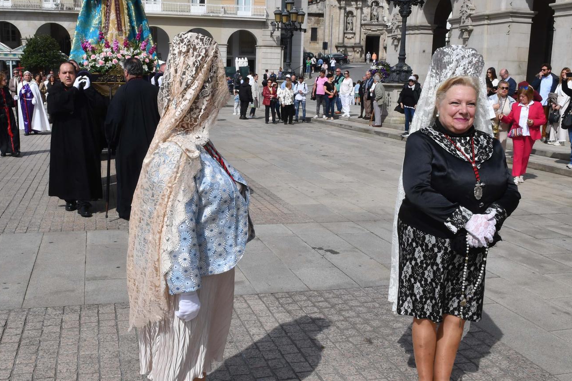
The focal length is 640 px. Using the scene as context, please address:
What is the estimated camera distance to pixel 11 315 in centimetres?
460

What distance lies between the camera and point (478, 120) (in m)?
3.57

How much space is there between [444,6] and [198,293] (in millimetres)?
27444

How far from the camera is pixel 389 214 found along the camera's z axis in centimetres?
834

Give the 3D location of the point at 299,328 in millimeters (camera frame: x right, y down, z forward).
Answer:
(92, 988, 4575)

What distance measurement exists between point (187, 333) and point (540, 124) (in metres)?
8.78

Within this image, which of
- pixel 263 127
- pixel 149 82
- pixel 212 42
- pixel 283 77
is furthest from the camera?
pixel 283 77

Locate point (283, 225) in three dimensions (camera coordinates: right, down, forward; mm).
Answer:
(-32, 412, 7591)

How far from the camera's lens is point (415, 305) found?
3383 mm

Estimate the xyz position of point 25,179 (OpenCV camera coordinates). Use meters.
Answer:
(-4.32, -0.19, 10.42)

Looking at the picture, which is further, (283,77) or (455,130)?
(283,77)

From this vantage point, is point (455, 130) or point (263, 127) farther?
point (263, 127)

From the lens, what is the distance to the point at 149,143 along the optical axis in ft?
24.3

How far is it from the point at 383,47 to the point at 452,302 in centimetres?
7074

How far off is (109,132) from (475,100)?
4.96m

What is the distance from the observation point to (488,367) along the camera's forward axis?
4044 millimetres

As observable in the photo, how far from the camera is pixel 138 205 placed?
2762 millimetres

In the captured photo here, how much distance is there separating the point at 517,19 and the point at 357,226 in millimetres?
16940

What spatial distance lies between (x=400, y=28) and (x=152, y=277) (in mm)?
28020

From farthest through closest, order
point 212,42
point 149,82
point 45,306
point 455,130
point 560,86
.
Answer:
point 560,86, point 149,82, point 45,306, point 455,130, point 212,42

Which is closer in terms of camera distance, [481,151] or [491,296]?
[481,151]

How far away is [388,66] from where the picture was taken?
95.8 feet

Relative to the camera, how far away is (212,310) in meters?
3.03
